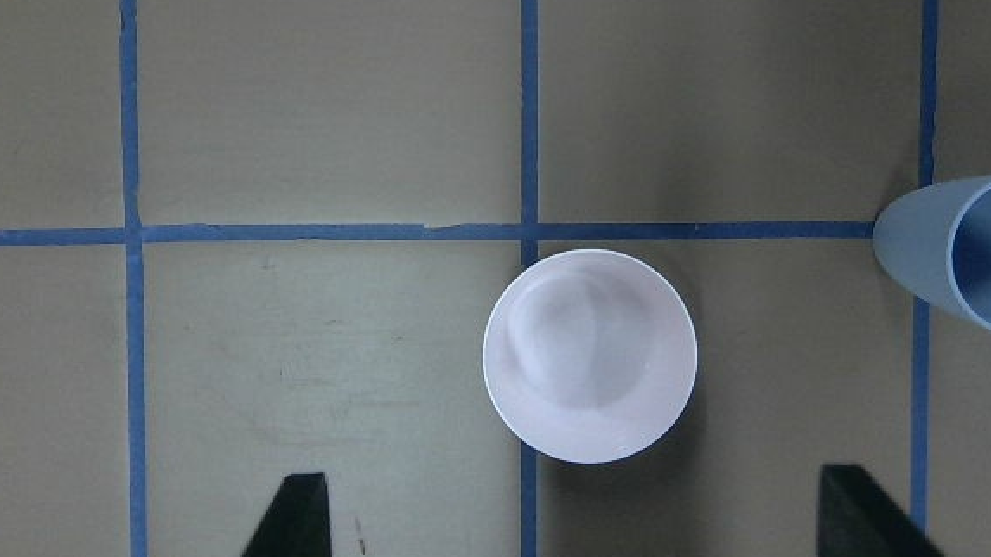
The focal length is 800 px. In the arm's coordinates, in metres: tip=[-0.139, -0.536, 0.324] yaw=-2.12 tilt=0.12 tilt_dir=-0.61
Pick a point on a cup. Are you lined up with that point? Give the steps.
Cup: at (969, 243)
Spot straight below the gripper: (528, 300)
Error right in the picture ~ 0.259 m
Error up in the picture ~ 0.031 m
Picture right, in the arm's axes = (cos(yaw), sin(yaw)) = (cos(-2.12), sin(-2.12)) = (-0.522, -0.853)
Picture up, in the arm's axes = (-sin(yaw), cos(yaw)) = (0.853, -0.522)
Move = error right * picture right + error up * picture up = 0.259 * (-0.522, -0.853) + 0.031 * (0.853, -0.522) = (-0.109, -0.237) m
Goal = tip + move = (-0.139, -0.536) + (-0.109, -0.237) = (-0.248, -0.773) m
Length of the move = sqrt((-0.109)**2 + (-0.237)**2) = 0.261 m
Lined up (within 0.02 m)? 0.261 >= 0.02, so no
